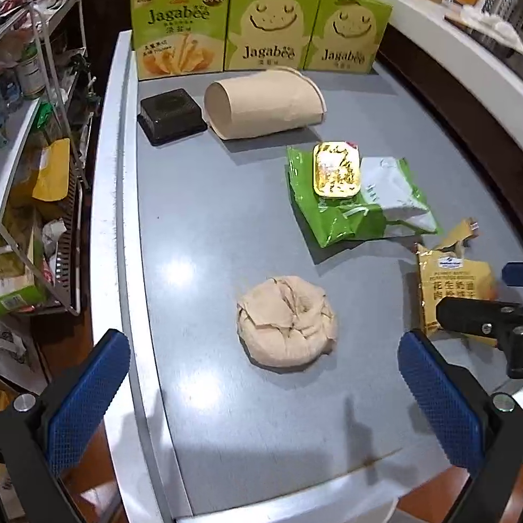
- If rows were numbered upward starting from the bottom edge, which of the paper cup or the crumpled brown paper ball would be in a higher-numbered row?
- the paper cup
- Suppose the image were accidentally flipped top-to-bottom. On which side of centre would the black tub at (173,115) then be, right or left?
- left
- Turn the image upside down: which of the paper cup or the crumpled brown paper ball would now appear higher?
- the crumpled brown paper ball
